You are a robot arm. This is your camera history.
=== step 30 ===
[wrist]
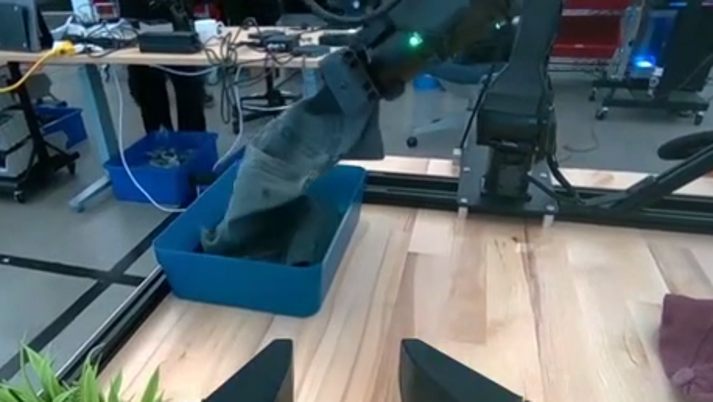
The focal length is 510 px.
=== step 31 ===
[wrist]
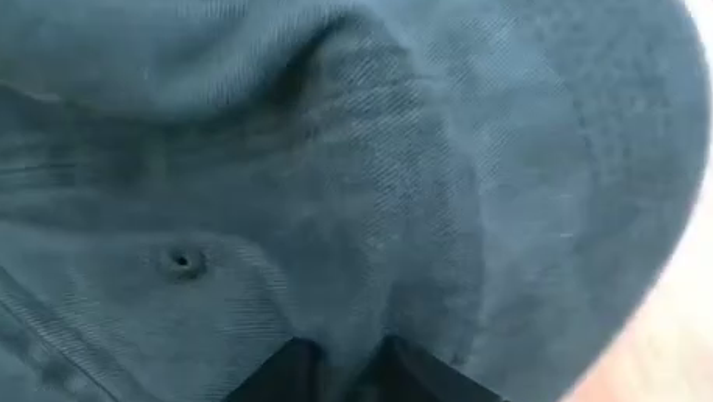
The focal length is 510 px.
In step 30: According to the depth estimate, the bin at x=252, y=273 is 52 cm from the camera.
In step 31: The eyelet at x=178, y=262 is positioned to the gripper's left.
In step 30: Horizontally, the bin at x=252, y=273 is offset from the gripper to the left.
